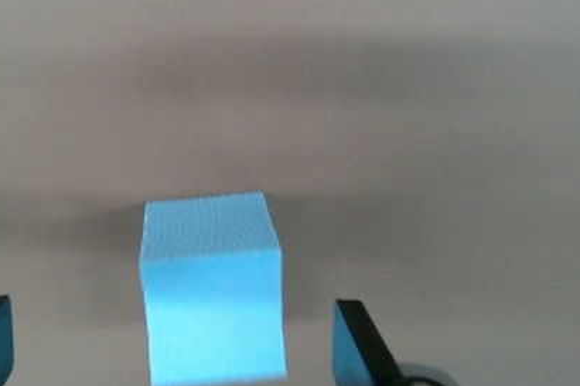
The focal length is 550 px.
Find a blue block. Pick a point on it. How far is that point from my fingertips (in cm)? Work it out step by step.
Where the fingertips would meet: pixel (178, 311), depth: about 16.4 cm
Blue block: pixel (215, 290), depth: about 22.6 cm
Forward = object depth - fingertip depth = 22.6 - 16.4 = 6.2 cm
Right of the fingertips: about 1.1 cm
Down from the fingertips: about 1.4 cm
Distance = sqrt(forward^2 + right^2 + down^2) = sqrt(6.2^2 + 1.1^2 + 1.4^2) = 6.5 cm
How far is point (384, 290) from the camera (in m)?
0.299
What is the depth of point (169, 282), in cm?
22.3
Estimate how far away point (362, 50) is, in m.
0.264
